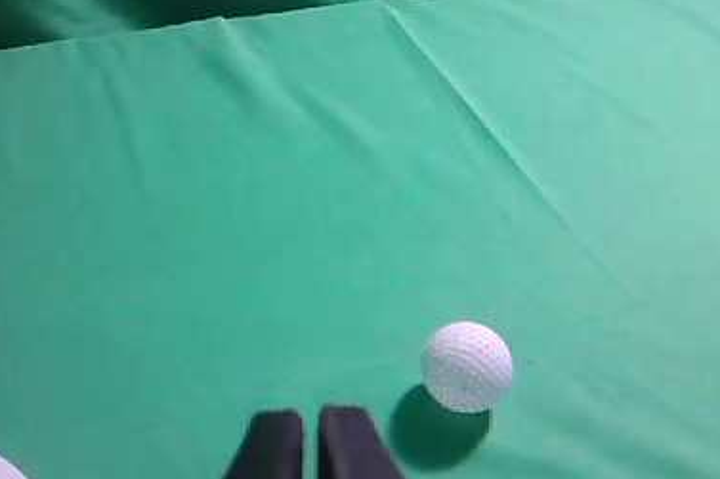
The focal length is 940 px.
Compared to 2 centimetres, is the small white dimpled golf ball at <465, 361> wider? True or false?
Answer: True
